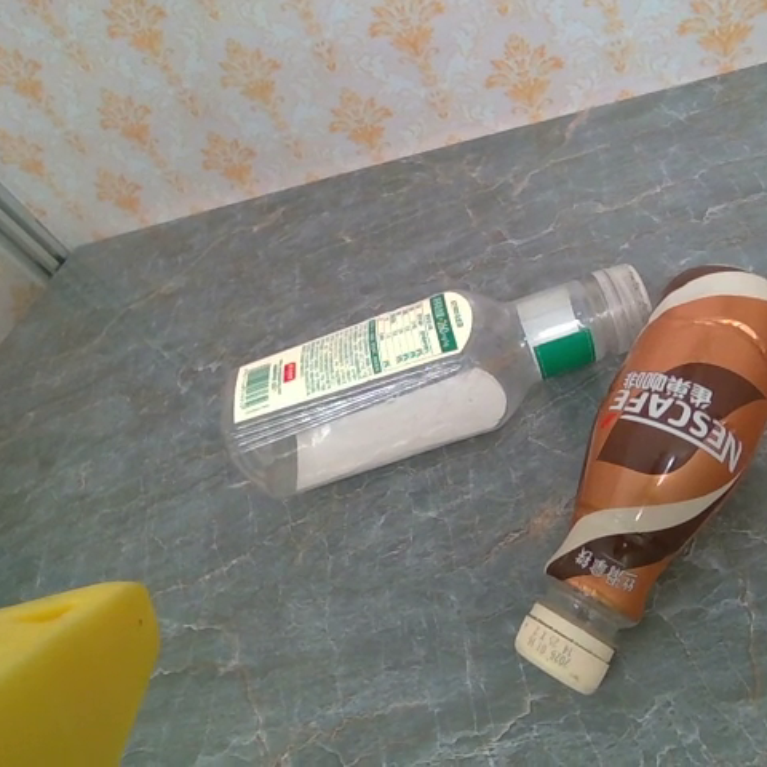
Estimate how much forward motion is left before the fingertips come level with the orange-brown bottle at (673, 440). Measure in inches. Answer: 4.5 inches
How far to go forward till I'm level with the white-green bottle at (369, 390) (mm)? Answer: 176 millimetres
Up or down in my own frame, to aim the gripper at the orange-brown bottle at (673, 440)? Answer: down
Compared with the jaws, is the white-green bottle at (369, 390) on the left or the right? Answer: left
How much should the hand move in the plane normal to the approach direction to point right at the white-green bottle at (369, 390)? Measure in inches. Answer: 1.6 inches to the left / 2.1 inches down
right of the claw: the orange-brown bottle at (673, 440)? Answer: yep
